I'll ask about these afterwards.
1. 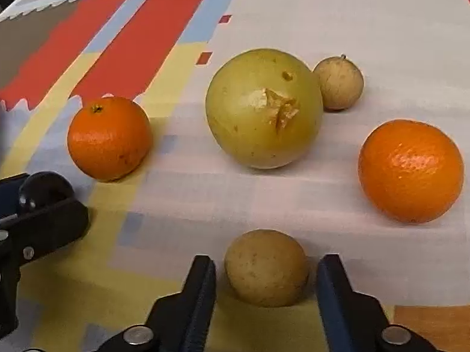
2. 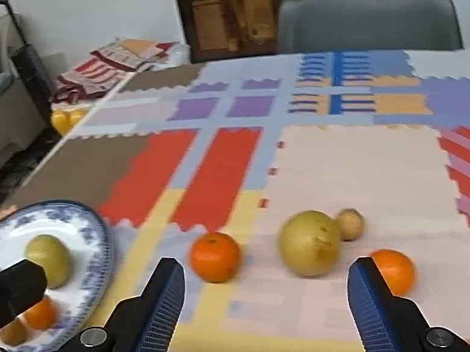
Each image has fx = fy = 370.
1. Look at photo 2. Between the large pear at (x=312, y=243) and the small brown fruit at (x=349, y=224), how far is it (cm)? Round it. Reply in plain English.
Around 5 cm, point to point.
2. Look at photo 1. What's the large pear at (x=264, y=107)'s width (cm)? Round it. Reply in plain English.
Probably around 5 cm.
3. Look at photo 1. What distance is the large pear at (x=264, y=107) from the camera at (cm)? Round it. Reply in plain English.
Approximately 13 cm.
